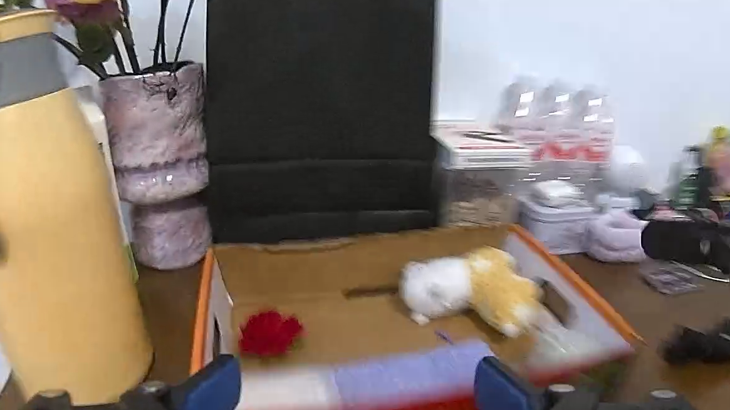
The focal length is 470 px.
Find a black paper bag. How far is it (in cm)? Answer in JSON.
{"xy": [321, 109], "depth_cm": 48.0}
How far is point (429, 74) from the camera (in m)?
0.47
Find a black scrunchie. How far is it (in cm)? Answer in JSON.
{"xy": [716, 340], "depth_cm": 35.2}
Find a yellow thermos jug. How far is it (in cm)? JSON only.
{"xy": [46, 209], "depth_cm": 25.7}
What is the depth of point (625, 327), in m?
0.32
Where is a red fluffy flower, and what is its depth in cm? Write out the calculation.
Pixel: (269, 332)
Endpoints: (239, 334), (303, 334)
Apparent size = 303 - 239 = 64 px
True size ≈ 5.6 cm
Depth = focal length · true size / apparent size = 470 · 5.6 / 64 = 41.1 cm
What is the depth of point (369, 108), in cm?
48.5
